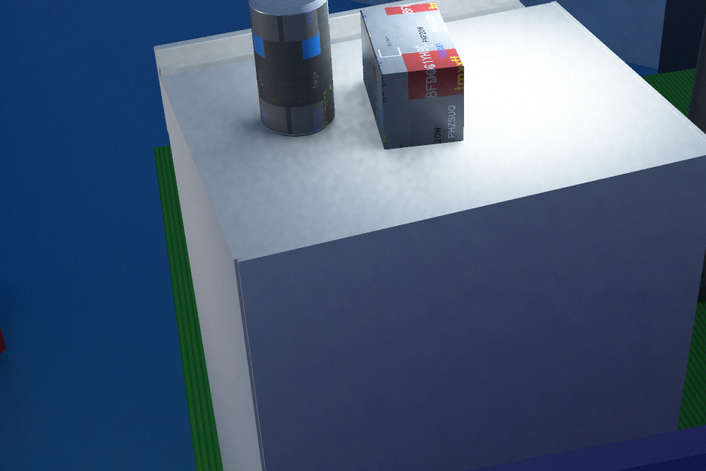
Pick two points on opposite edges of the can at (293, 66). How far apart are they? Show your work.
True span ~ 6.4 cm
Edge pixels: (256, 69), (331, 64)
Span in the image = sqrt((331 - 256)**2 + (69 - 64)**2) = 75 px
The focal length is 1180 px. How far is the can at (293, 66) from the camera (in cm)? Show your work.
Distance from the camera = focal length * true span / span in the image = 1180 * 6.4 / 75 = 100.7 cm
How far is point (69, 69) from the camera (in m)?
3.772
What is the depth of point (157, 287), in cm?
283.2
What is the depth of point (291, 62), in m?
0.984
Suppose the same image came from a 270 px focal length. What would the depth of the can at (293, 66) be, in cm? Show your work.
Distance from the camera = focal length * true span / span in the image = 270 * 6.4 / 75 = 23.0 cm
